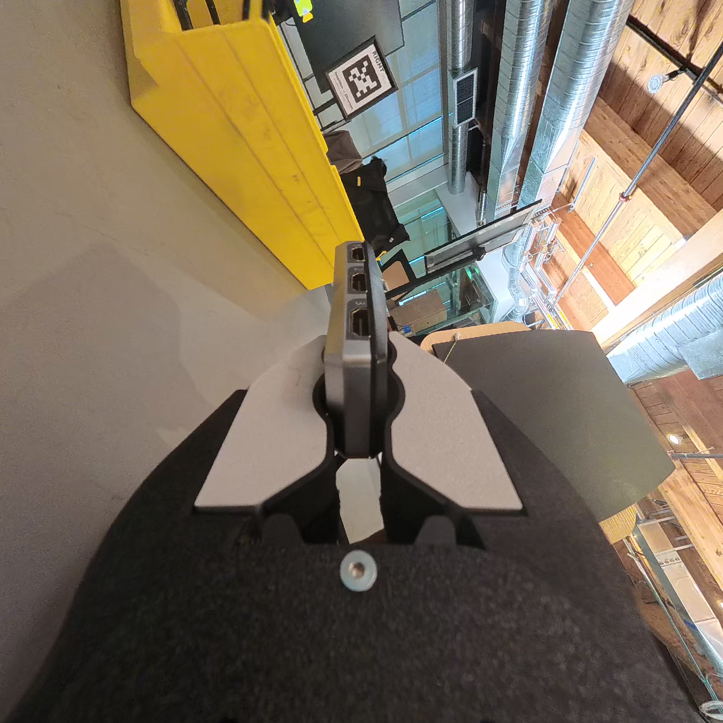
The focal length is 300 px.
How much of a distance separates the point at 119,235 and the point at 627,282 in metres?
4.939

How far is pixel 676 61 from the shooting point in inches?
91.45

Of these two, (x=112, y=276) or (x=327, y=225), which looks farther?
(x=327, y=225)

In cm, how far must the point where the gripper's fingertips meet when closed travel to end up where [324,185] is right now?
20.7

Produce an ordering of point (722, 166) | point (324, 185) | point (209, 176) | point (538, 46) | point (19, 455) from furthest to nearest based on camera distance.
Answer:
point (538, 46), point (722, 166), point (324, 185), point (209, 176), point (19, 455)

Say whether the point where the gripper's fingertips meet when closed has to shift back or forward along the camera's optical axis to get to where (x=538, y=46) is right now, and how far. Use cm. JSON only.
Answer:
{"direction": "forward", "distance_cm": 268.0}

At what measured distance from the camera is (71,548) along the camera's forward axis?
0.086m

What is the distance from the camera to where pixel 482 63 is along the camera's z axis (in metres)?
4.204

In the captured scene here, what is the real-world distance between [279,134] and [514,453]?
267mm

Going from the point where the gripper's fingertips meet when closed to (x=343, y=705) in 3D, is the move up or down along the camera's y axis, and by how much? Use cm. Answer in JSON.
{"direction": "down", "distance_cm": 5.2}

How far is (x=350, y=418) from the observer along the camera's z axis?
87 millimetres

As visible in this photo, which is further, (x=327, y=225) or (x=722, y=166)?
(x=722, y=166)

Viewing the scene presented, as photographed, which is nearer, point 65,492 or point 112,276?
point 65,492

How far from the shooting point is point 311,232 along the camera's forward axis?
332 mm

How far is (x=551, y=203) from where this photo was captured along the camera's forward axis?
155.01 inches

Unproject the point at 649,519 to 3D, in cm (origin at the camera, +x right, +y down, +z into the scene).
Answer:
(398.6, 218.4, 419.4)

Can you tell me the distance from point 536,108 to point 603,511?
485.7 centimetres

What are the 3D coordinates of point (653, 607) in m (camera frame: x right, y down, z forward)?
(4.796, 4.043, 4.976)

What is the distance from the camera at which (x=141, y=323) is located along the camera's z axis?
0.140m

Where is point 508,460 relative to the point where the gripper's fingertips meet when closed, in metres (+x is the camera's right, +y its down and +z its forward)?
(0.036, 0.034, -0.071)

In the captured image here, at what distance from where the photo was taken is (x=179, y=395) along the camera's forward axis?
5.66 inches

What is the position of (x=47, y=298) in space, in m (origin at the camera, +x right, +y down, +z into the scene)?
(-0.109, -0.022, 0.106)

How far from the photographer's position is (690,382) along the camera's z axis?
3.235m

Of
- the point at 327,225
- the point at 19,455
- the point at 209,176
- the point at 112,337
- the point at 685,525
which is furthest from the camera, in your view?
the point at 685,525

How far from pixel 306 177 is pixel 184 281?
0.155 m

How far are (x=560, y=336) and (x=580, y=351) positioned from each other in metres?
0.053

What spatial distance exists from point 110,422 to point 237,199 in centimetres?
23.9
